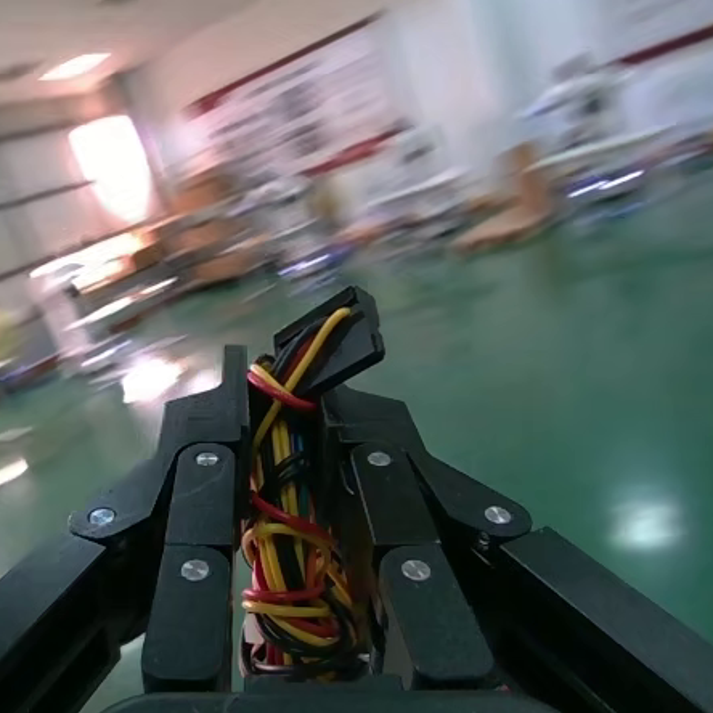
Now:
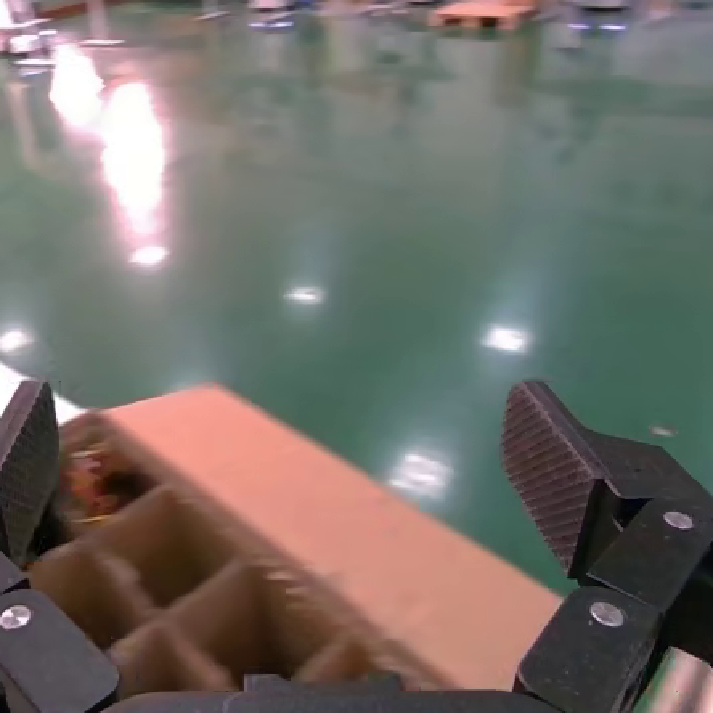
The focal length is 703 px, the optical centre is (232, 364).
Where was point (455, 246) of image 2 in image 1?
[549, 465]
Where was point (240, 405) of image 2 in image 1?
out of view
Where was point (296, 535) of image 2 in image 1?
out of view
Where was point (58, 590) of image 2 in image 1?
out of view
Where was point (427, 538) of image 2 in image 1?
out of view
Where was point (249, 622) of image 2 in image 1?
out of view
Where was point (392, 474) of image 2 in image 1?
out of view
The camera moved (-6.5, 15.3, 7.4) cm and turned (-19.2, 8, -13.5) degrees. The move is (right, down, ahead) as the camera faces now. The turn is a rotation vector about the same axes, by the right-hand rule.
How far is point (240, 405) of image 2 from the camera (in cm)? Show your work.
In image 1: out of view, so can't triangulate
Depth by eye ≈ 65.0 cm
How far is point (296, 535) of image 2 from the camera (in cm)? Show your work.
In image 1: out of view, so can't triangulate
Depth by eye ≈ 48.5 cm
